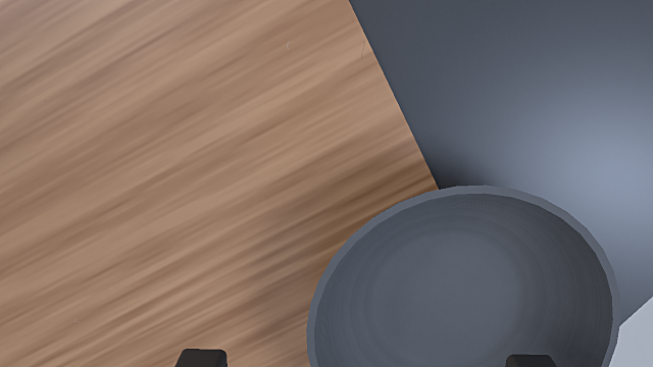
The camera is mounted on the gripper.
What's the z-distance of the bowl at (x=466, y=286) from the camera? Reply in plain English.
The bowl at (x=466, y=286) lies at roughly 7.6 inches from the camera.

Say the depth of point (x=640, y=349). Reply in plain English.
The depth at point (x=640, y=349) is 45.9 inches.

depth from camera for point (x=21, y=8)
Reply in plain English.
Point (x=21, y=8) has a depth from the camera of 6.6 inches.

